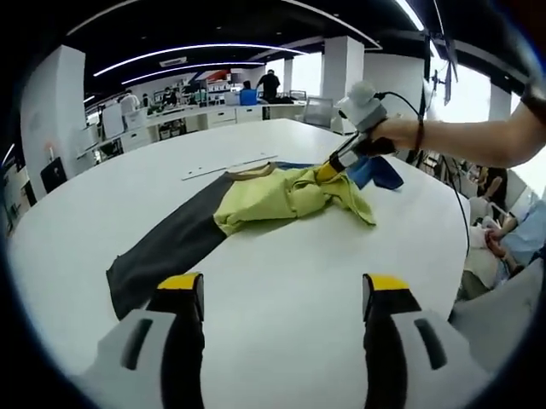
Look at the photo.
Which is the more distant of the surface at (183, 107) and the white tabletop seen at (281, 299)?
The surface at (183, 107).
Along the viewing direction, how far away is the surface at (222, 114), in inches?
About 82.1 in.
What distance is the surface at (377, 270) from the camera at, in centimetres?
About 21.2 cm.
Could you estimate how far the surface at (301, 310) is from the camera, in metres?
About 0.173 m.
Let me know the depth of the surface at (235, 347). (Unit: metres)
About 0.133 m.
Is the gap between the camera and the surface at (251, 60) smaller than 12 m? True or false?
True.
